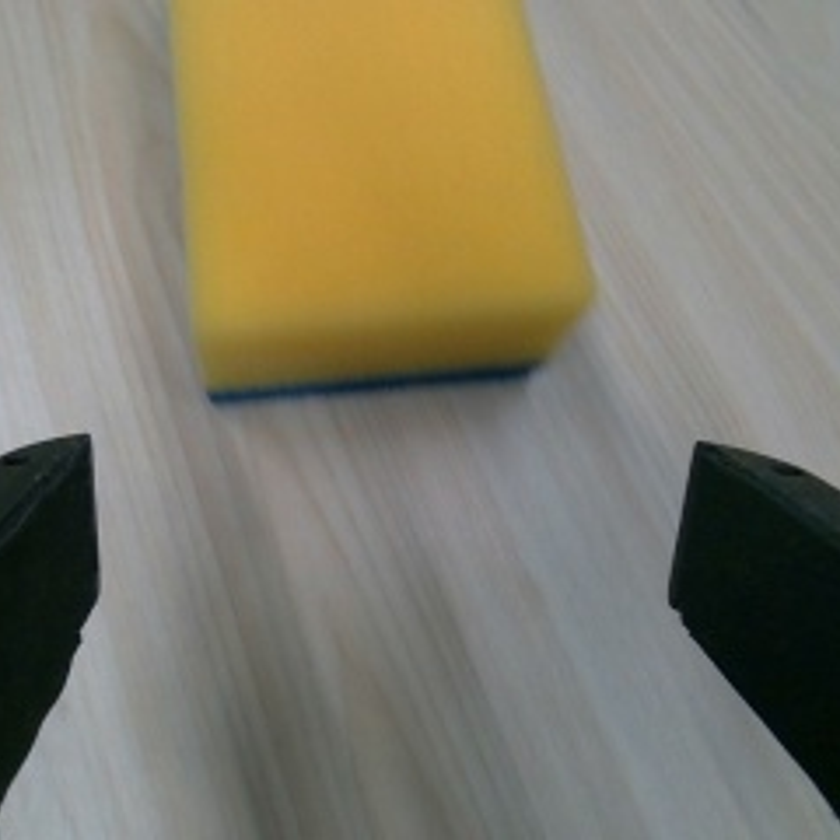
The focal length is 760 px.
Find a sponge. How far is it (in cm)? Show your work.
Pixel: (369, 183)
Endpoints: (185, 200), (565, 171)
Size in pixels = √((565 - 185)² + (200 - 171)²) = 381 px
Real size ≈ 6.9 cm
Depth = focal length × real size / size in pixels = 760 × 6.9 / 381 = 13.8 cm
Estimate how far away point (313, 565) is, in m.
0.147
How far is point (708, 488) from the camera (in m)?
0.087
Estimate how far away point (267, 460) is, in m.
0.153
